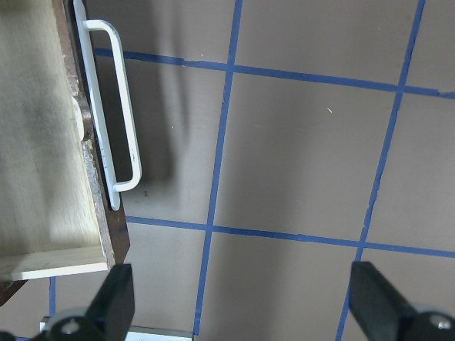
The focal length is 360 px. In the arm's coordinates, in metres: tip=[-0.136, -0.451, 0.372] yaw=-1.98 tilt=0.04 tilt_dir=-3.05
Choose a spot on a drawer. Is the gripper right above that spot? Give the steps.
Drawer: pixel (40, 218)
Going straight down, the gripper lands at: (224, 149)
Offset right in the picture ≈ -0.215 m
Offset up in the picture ≈ -0.059 m
Picture right, in the arm's axes = (cos(yaw), sin(yaw)) = (cos(-1.98), sin(-1.98)) = (-0.398, -0.917)
Picture up, in the arm's axes = (-sin(yaw), cos(yaw)) = (0.917, -0.398)
Move = offset right × picture right + offset up × picture up = -0.215 × (-0.398, -0.917) + (-0.059) × (0.917, -0.398) = (0.031, 0.221) m
Goal = tip + move = (-0.136, -0.451) + (0.031, 0.221) = (-0.105, -0.230) m
Distance to move = √(0.031² + 0.221²) = 0.223 m
Lined up (within 0.02 m)? 0.223 ≥ 0.02, so no
